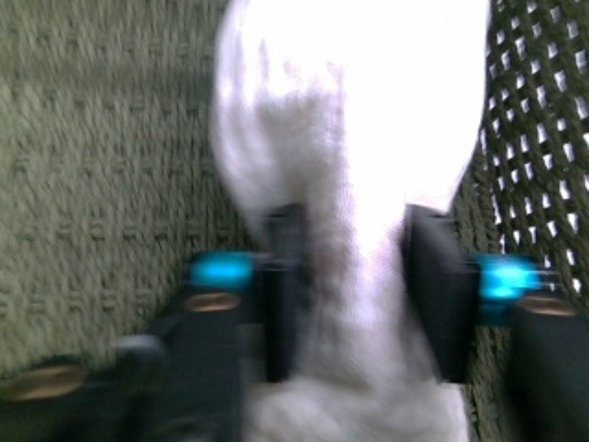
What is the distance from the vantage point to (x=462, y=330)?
0.07m

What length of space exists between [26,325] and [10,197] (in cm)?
4.3

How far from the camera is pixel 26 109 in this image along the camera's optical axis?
147 millimetres

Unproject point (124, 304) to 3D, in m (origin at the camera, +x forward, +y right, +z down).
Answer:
(0.134, -0.056, 0.028)

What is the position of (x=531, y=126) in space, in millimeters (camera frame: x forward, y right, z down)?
(158, 97, -39)

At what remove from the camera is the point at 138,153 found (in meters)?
0.15

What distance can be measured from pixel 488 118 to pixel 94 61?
0.17 m

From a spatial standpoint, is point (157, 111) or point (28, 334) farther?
point (157, 111)

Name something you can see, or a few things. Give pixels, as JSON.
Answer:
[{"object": "cloth", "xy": [358, 166]}]

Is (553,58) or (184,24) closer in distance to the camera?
(553,58)

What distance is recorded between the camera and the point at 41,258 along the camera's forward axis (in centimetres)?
13.4

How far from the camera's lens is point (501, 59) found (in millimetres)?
176

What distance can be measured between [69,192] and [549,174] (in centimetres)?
17.7

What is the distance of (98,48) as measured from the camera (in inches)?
6.35

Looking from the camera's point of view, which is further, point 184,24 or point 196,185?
point 184,24

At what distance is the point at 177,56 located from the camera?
0.550ft

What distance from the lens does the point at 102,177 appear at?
146mm

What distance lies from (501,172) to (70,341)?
180 mm
